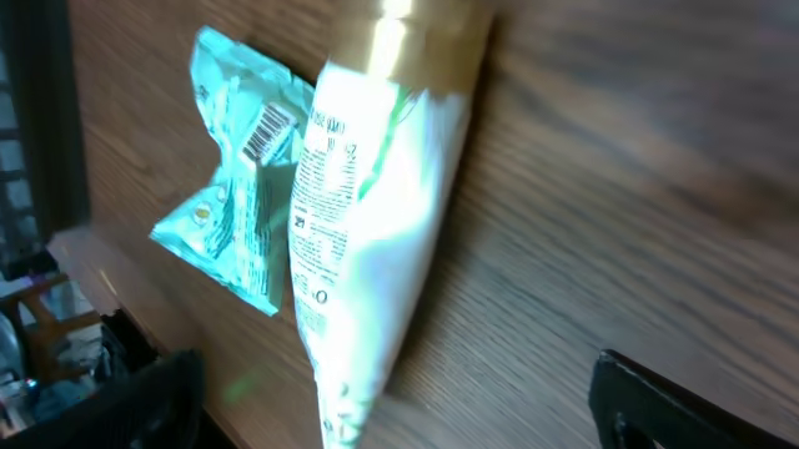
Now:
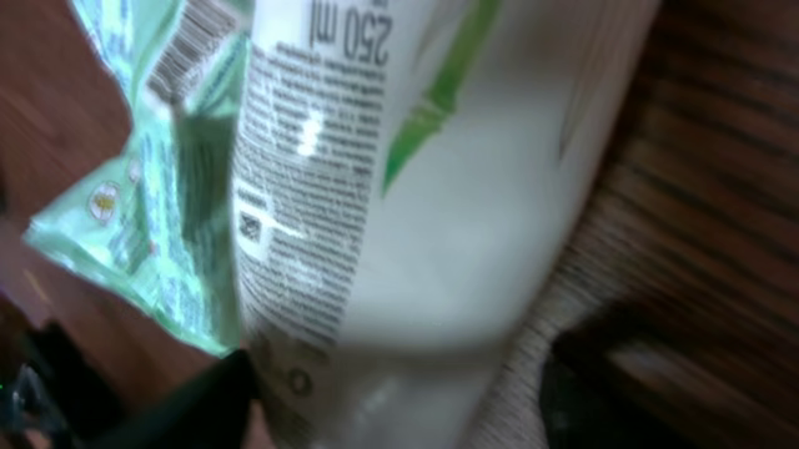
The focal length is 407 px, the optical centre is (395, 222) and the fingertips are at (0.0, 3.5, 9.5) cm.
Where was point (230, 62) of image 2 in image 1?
[286, 140]
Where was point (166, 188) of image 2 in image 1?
[247, 205]
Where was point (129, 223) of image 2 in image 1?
[218, 226]
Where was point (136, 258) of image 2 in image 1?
[221, 248]
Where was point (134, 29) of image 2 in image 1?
[233, 121]
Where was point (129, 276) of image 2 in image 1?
[214, 259]
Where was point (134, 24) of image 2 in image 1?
[234, 119]
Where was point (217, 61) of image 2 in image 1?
[280, 139]
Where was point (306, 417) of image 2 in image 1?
[323, 314]
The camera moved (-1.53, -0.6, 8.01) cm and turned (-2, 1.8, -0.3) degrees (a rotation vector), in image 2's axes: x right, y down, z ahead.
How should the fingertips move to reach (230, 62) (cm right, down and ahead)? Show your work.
Match in image 1: (286, 140)
Lens distortion: small
With the camera's turn undone = (286, 140) rotated by (2, -1.8, 0.3) degrees = (272, 124)
Parallax in y = 124 - 62 = 62 px
Pixels from centre = 124 - 222 = -98 px
Depth = (focal length * move down - pixels from centre * move ahead) / parallax = (407 * (-0.6) - (-98) * 8.01) / 62 = (-244.2 - (-784.98)) / 62 = 540.78 / 62 = 8.7 cm
Right of the camera = (x - centre x) * depth / focal length = (230 - 395) * 8.7 / 407 = -3.5 cm
Down from the camera = (y - centre y) * depth / focal length = (62 - 222) * 8.7 / 407 = -3.4 cm
From the fingertips = (right, down, depth) - fingertips = (-3.5, -3.4, 8.7) - (0.0, 3.5, 9.5) = (-3.5, -6.9, -0.8) cm
Between the fingers? no
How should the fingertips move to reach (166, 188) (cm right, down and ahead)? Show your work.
Match in image 1: (247, 205)
Lens distortion: small
With the camera's turn undone = (247, 205) rotated by (2, -1.8, 0.3) degrees = (232, 190)
Parallax in x = 232 - 166 = 66 px
Pixels from centre = 232 - 395 = -163 px
Depth = (focal length * move right - pixels from centre * move ahead) / parallax = (407 * (-1.53) - (-163) * 8.01) / 66 = (-622.71 - (-1305.63)) / 66 = 682.92 / 66 = 10.3 cm
Right of the camera = (x - centre x) * depth / focal length = (166 - 395) * 10.3 / 407 = -5.8 cm
Down from the camera = (y - centre y) * depth / focal length = (188 - 222) * 10.3 / 407 = -0.9 cm
From the fingertips = (right, down, depth) - fingertips = (-5.8, -0.9, 10.3) - (0.0, 3.5, 9.5) = (-5.8, -4.4, 0.8) cm
Between the fingers? no
